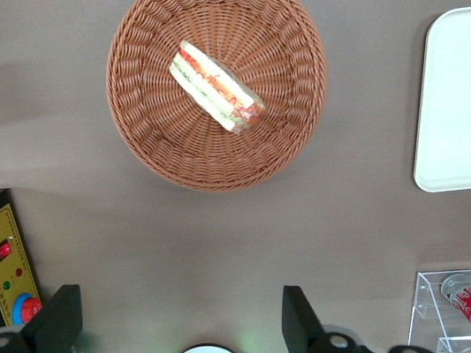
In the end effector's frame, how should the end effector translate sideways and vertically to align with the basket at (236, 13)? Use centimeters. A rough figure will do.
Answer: 5 centimeters to the right / 23 centimeters up
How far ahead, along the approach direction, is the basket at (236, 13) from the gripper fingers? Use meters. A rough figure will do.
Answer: 0.34 meters
